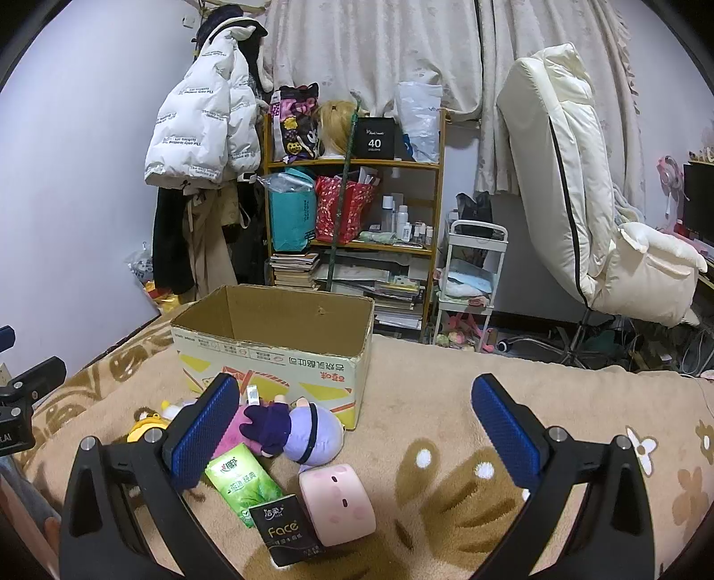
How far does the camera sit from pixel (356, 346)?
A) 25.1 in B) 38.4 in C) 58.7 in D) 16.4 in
D) 16.4 in
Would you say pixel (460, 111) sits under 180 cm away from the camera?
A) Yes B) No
A) Yes
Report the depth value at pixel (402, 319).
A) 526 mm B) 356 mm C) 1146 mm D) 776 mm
C) 1146 mm
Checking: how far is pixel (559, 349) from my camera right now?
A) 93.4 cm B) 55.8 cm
A) 93.4 cm
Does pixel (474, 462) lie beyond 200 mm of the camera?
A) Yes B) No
A) Yes
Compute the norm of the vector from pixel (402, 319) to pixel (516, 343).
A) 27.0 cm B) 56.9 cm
B) 56.9 cm
